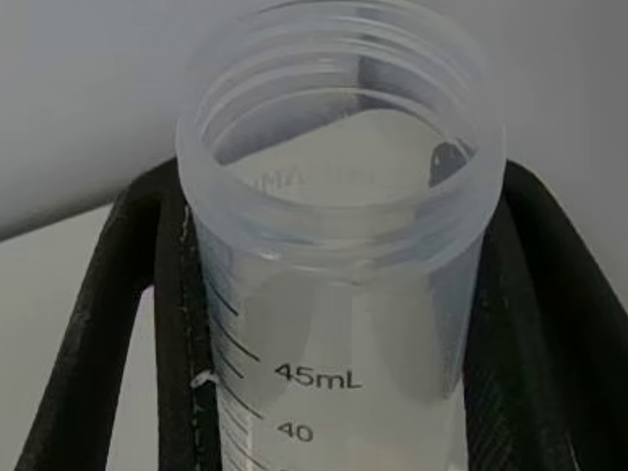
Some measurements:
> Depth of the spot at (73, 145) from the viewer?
33.2 cm
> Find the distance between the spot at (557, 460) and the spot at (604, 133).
14.5 cm
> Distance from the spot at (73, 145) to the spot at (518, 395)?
23.3 cm
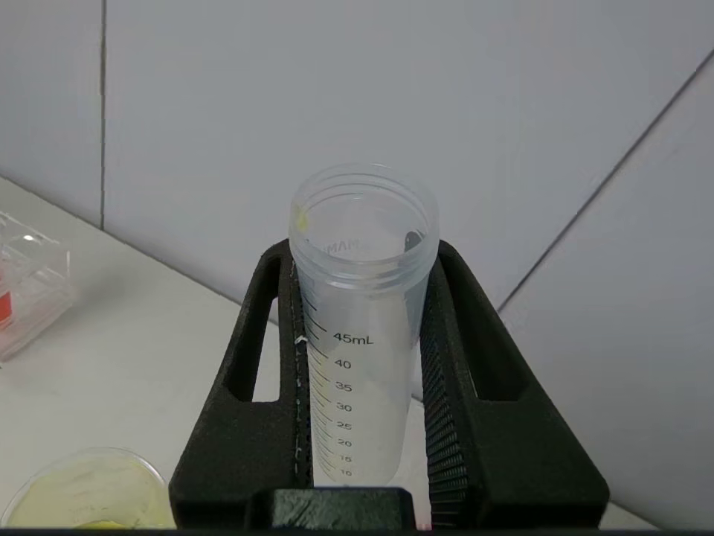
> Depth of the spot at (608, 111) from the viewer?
31.5 cm
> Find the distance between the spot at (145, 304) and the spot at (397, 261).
38.5 cm
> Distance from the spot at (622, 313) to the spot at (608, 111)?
16.0 cm
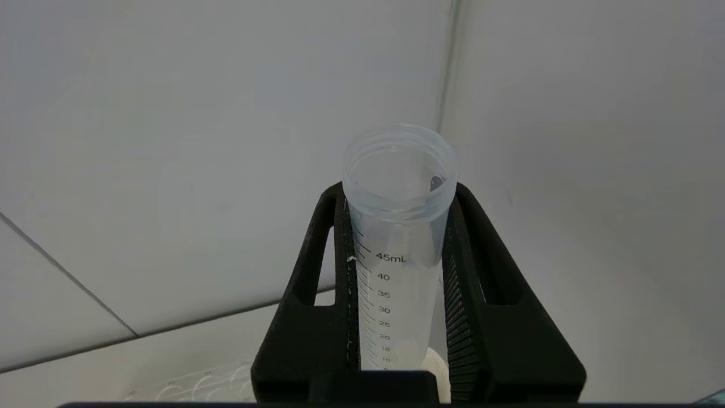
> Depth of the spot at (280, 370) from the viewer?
9.1 cm
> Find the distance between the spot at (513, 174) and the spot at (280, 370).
25.8 cm
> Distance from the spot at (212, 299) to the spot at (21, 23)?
34.3 cm
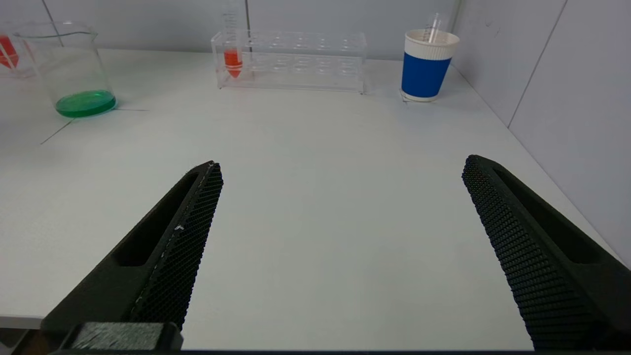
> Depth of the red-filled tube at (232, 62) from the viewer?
50.4 cm
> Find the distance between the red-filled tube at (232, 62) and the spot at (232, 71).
1.7 cm
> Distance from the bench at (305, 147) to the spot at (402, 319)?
22.7 cm
